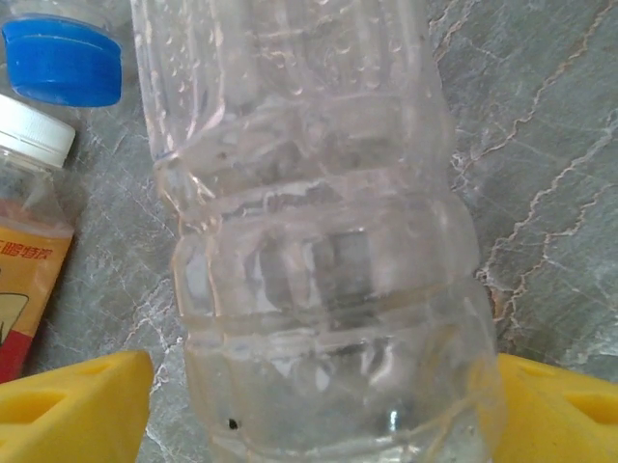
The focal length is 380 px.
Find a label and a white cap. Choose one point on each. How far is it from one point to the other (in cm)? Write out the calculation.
Label: at (31, 258), depth ~ 13.0 cm
White cap: at (31, 132), depth ~ 13.1 cm
Gap across the image ~ 4.4 cm
Depth gap = 13.1 - 13.0 = 0.1 cm
Distance = sqrt(gap across the image**2 + depth gap**2) = sqrt(4.4**2 + 0.1**2) = 4.4 cm
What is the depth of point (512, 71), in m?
0.10
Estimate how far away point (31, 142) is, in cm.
13.1
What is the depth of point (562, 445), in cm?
6.2
